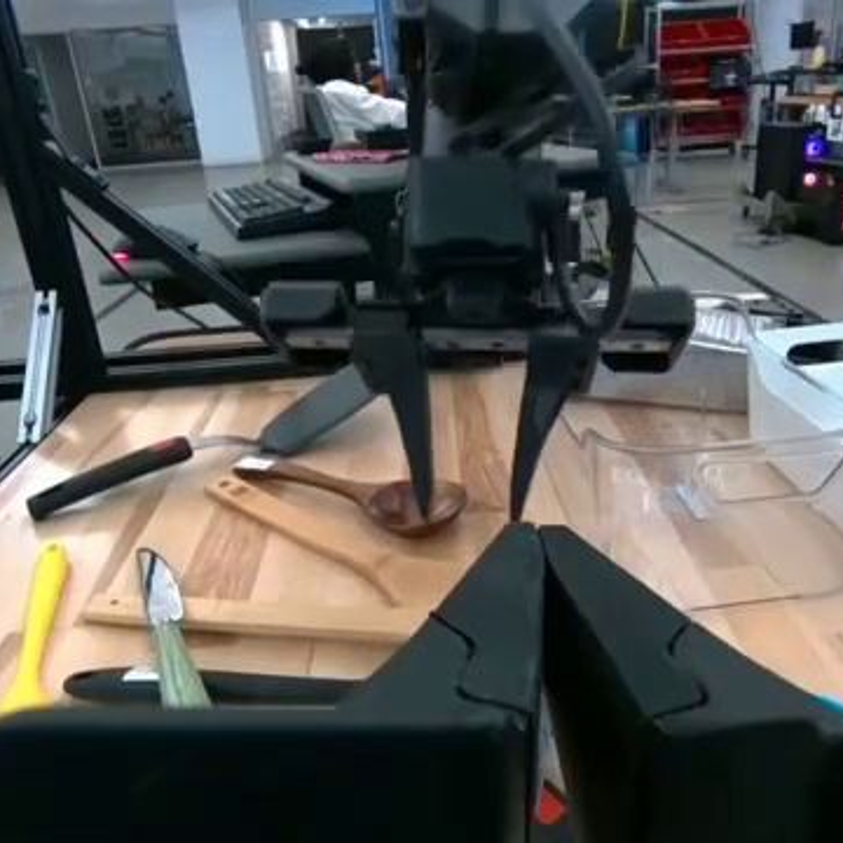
**If the knife located at [162, 600] were shoved sideways into the yellow spoon located at [31, 663], which side of the knife located at [162, 600] would take the hit, left or right, as the camera sees it?
A. left
B. right**
A

**If someone slid the yellow spoon located at [31, 663] farther out on the gripper's same side, would it move left or right as seen by the camera?
A. right
B. left**
B

**Which side of the frame should the arm head for if it wants to touch the knife located at [162, 600]: left or right?
A. left
B. right**
A

